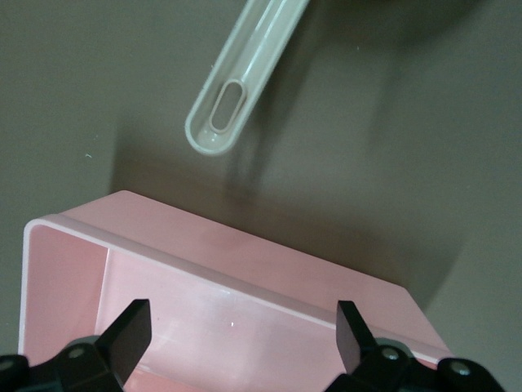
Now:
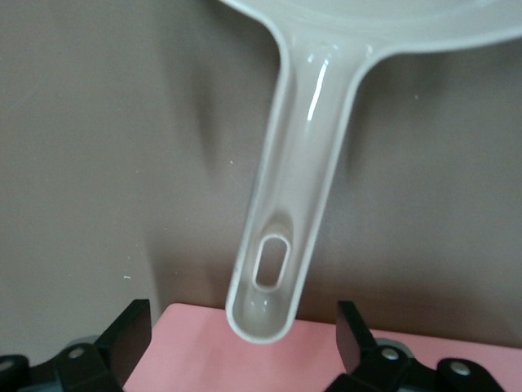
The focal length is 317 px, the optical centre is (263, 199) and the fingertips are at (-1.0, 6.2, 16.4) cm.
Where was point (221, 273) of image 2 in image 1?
[174, 167]
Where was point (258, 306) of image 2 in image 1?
[209, 135]
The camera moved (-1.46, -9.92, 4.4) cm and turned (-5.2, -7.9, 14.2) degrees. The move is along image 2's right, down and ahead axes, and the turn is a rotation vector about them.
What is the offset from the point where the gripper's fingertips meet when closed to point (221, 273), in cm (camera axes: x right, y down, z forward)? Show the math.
Same point in image 1: (174, 167)
Lens distortion: small
Without the rotation = (174, 167) rotated by (5.2, 7.9, -14.2) degrees = (210, 156)
Parallax in y = 156 - 273 = -117 px
Pixels from centre = 156 - 199 = -43 px
Depth = (focal length · move down - pixels from centre · move ahead) / parallax = (317 · (-9.92) - (-43) · 4.4) / (-117) = (-3144.64 - (-189.2)) / (-117) = -2955.44 / (-117) = 25.3 cm
Right of the camera = (x - centre x) · depth / focal length = (221 - 263) · 25.3 / 317 = -3.4 cm
Down from the camera = (y - centre y) · depth / focal length = (273 - 199) · 25.3 / 317 = 5.9 cm
Offset = (right, down, depth) - fingertips = (-3.4, 5.9, 25.3) - (-1.0, 6.2, 16.4) = (-2.4, -0.3, 8.9) cm
If I closed now, would that point be between the fingertips? no
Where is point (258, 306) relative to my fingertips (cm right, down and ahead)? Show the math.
Same point in image 1: (209, 135)
Lens distortion: small
Without the rotation = (209, 135) rotated by (5.2, 7.9, -14.2) degrees = (235, 116)
Parallax in y = 116 - 306 = -190 px
Pixels from centre = 116 - 199 = -83 px
Depth = (focal length · move down - pixels from centre · move ahead) / parallax = (317 · (-9.92) - (-83) · 4.4) / (-190) = (-3144.64 - (-365.2)) / (-190) = -2779.44 / (-190) = 14.6 cm
Right of the camera = (x - centre x) · depth / focal length = (258 - 263) · 14.6 / 317 = -0.2 cm
Down from the camera = (y - centre y) · depth / focal length = (306 - 199) · 14.6 / 317 = 4.9 cm
Offset = (right, down, depth) - fingertips = (-0.2, 4.9, 14.6) - (-1.0, 6.2, 16.4) = (0.8, -1.3, -1.8) cm
If I closed now, would that point be between the fingertips? maybe
